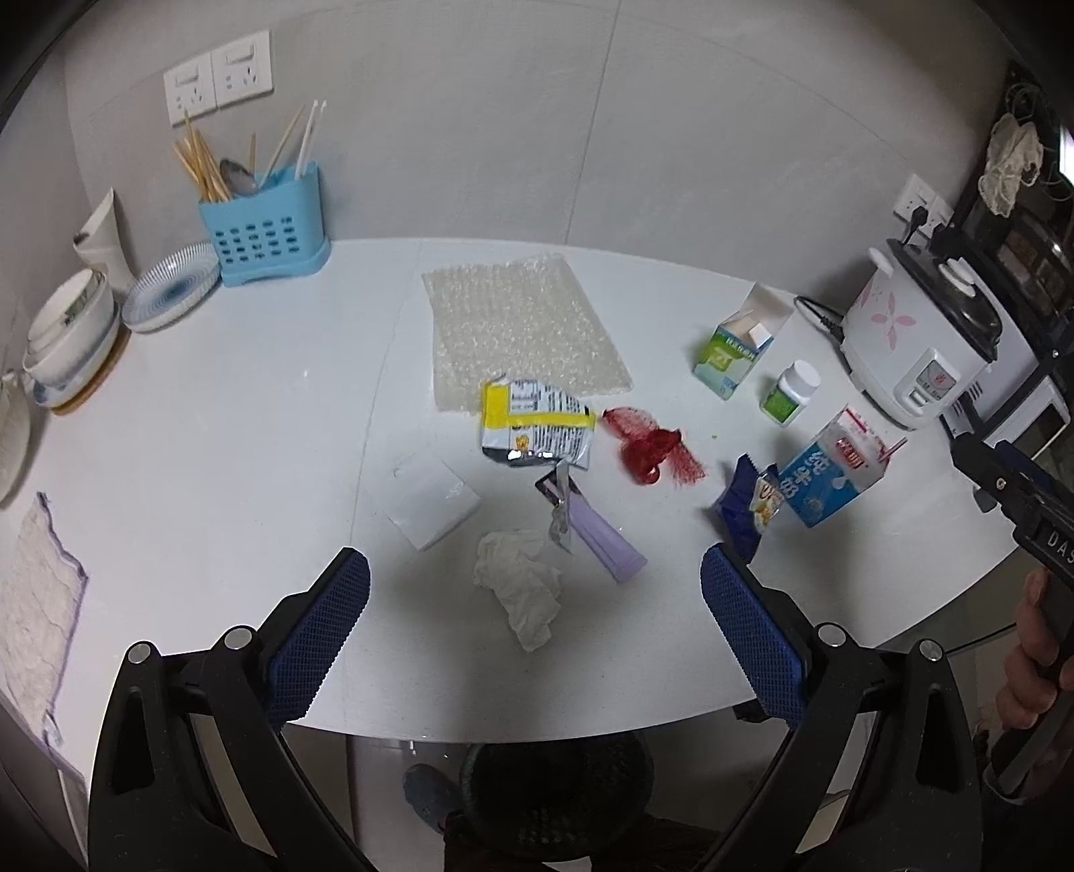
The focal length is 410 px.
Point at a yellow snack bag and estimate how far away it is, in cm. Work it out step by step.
Pixel: (534, 430)
Edge pixels: (480, 421), (594, 425)
Span in the image = √((594 - 480)² + (425 - 421)²) = 114 px
Real span ≈ 9.1 cm
Distance from the camera = focal length · real span / span in the image = 410 · 9.1 / 114 = 32.7 cm
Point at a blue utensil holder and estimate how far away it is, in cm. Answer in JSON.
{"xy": [266, 225], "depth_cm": 36.0}
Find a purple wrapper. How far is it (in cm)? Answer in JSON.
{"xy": [601, 540], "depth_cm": 29.9}
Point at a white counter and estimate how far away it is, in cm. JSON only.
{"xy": [202, 416], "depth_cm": 30.9}
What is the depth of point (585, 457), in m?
0.326
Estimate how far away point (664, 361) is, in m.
0.421
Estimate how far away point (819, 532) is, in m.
0.329
